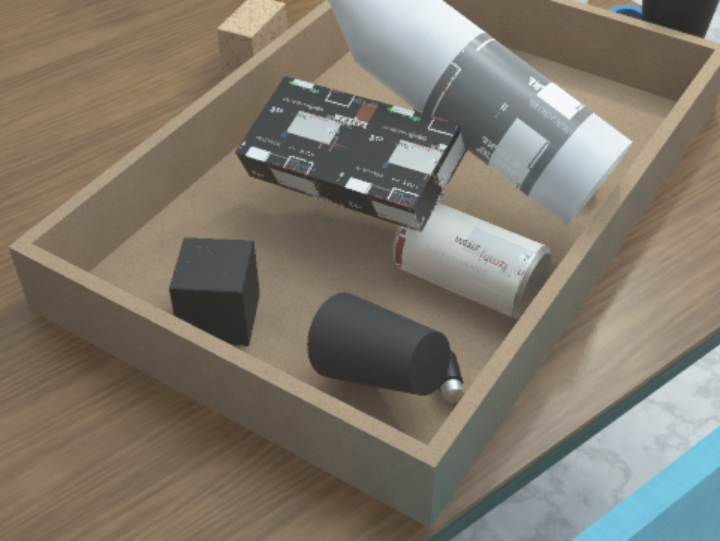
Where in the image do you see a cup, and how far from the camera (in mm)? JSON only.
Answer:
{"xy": [680, 5], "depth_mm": 1047}

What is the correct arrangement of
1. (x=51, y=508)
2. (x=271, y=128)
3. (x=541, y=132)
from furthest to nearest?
(x=271, y=128), (x=541, y=132), (x=51, y=508)

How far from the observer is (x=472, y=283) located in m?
0.843

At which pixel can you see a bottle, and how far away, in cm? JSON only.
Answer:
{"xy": [473, 87], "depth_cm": 84.0}

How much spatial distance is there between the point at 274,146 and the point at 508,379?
0.298m

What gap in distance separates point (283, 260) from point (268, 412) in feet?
0.660

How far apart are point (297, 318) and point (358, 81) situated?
35.7cm

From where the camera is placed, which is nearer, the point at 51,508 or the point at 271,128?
the point at 51,508

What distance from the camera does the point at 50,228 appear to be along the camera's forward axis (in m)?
0.847

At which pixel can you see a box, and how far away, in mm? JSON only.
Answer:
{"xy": [354, 152], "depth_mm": 868}

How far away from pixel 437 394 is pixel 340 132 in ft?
0.796

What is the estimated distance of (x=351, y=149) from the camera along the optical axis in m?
0.871

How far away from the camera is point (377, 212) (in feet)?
2.830

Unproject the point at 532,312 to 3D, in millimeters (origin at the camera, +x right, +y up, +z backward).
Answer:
(130, -32, -774)

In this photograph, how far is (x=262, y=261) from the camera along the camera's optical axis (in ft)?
3.020

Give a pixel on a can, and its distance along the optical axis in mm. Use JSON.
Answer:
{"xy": [475, 260], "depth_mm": 838}

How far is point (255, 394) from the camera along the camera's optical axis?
0.751m

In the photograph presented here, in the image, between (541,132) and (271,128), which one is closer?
(541,132)

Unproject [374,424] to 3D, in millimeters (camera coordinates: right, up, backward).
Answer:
(10, -106, -700)

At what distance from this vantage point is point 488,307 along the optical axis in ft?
2.876

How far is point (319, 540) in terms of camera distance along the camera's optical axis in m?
0.722
